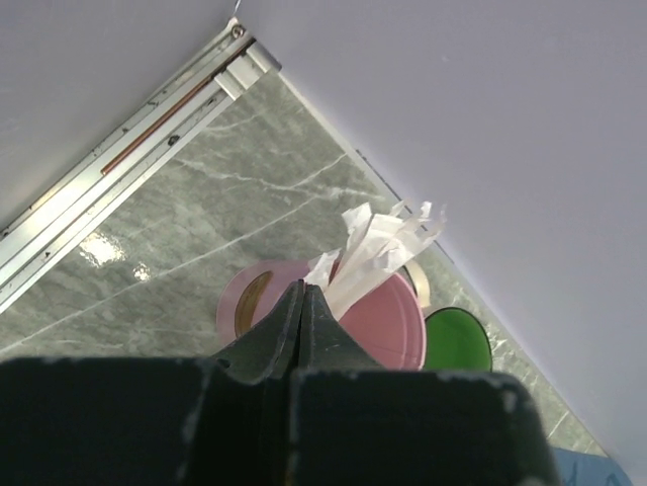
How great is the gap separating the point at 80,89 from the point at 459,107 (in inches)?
10.97

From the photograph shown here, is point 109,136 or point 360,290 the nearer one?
point 360,290

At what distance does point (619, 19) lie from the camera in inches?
8.44

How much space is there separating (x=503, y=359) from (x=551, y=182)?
0.299m

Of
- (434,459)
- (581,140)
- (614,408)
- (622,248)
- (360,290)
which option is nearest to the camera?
(434,459)

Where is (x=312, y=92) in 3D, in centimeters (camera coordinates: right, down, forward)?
(-1.0, -15.7, 40.6)

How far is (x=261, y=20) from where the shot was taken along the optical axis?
1.227 feet

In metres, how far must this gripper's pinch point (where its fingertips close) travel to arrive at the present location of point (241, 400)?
0.106

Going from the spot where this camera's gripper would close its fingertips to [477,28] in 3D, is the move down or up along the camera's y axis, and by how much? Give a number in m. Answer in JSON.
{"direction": "up", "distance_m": 0.163}

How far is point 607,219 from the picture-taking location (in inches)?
12.24

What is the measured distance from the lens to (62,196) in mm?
319

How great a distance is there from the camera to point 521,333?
0.520 metres

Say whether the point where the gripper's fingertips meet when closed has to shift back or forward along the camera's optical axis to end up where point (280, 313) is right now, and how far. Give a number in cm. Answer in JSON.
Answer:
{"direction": "back", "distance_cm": 3.8}

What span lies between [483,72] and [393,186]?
0.602 ft

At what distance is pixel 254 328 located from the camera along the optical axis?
9.9 centimetres

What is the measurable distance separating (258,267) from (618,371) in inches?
16.80

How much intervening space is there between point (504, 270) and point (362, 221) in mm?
319

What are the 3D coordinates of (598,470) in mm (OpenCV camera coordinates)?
(428, 347, 607)

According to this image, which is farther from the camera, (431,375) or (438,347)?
(438,347)

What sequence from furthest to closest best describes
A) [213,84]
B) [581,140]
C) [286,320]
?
[213,84] → [581,140] → [286,320]

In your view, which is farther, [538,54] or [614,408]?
[614,408]

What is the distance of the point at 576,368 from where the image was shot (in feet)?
1.636

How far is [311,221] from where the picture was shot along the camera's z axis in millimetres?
404

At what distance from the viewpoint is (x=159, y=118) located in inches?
14.04

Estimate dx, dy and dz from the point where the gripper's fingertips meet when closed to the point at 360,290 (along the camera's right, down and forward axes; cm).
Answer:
(2.6, 0.5, 5.6)

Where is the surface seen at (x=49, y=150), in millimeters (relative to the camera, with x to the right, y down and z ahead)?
(-196, -68, 281)

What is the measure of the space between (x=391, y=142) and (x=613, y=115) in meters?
0.189
